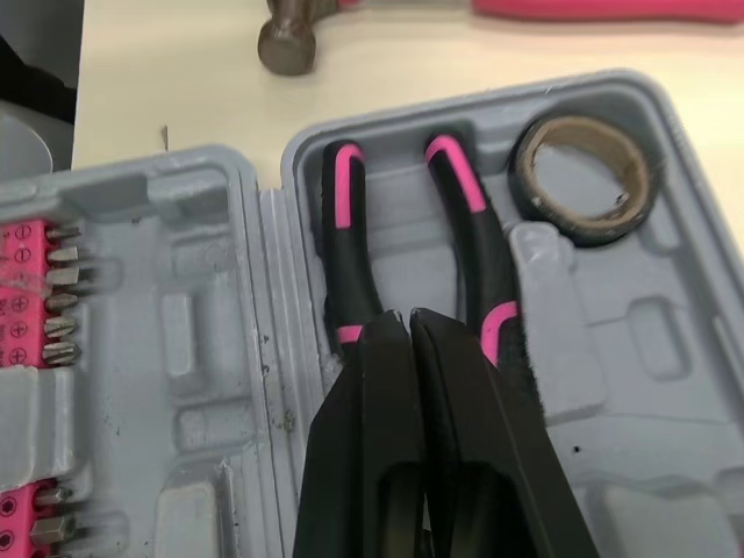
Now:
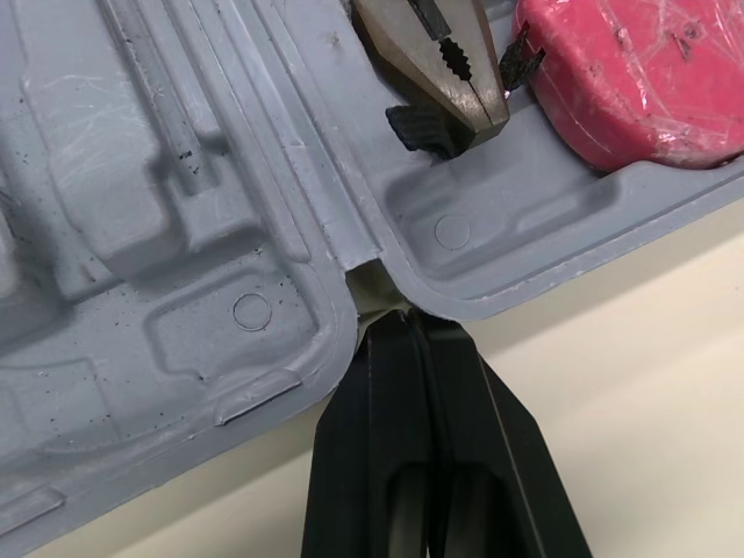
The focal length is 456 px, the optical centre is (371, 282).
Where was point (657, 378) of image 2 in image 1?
out of view
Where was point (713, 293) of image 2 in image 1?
out of view
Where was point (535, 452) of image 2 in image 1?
on the gripper
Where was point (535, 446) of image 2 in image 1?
on the gripper
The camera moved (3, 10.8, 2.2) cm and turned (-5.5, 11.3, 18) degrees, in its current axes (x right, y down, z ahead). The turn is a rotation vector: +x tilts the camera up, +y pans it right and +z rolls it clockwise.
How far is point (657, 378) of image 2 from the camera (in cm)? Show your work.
In image 1: out of view, so can't triangulate
Depth by eye ≈ 10.9 cm
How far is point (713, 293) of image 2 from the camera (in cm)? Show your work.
In image 1: out of view, so can't triangulate
Depth by eye ≈ 11.2 cm
